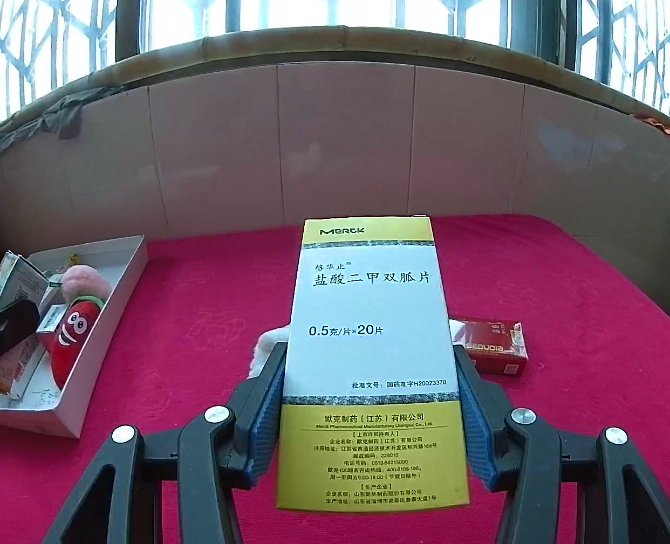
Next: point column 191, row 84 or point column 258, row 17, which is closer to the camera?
Point column 191, row 84.
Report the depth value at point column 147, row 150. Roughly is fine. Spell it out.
Seventeen inches.
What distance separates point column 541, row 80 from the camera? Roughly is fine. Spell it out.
Eighteen inches.
